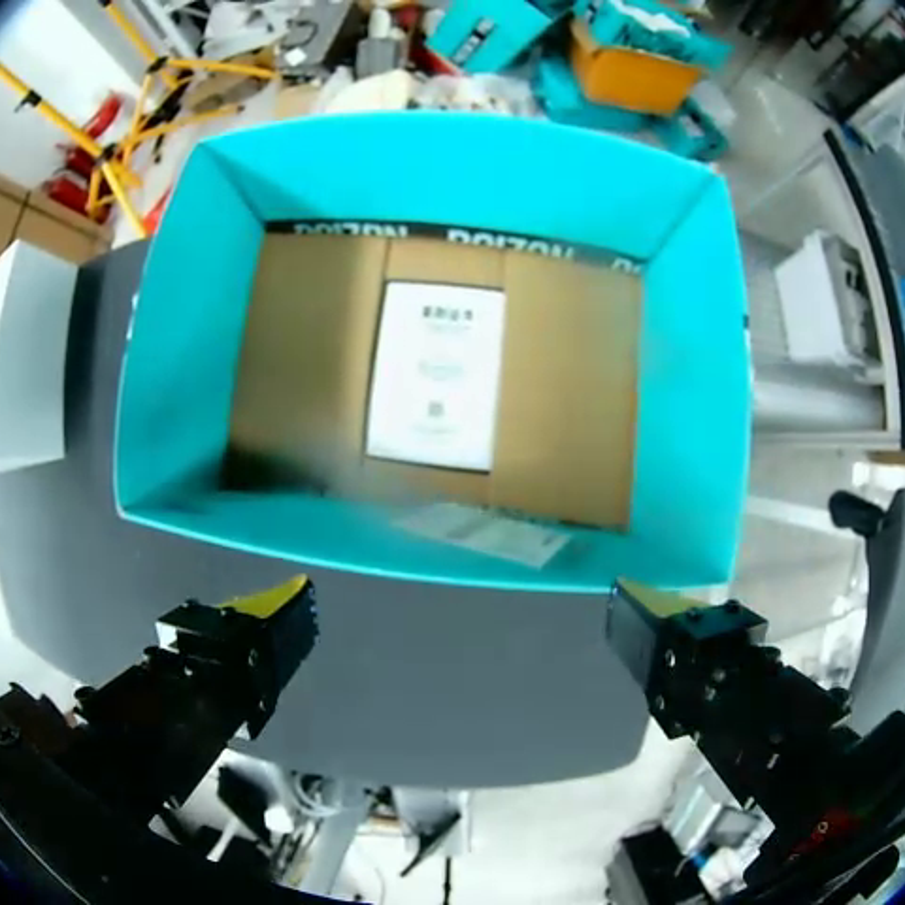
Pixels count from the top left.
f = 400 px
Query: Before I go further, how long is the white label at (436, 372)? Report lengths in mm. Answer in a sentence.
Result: The real-world length of the white label at (436, 372) comes to approximately 163 mm.
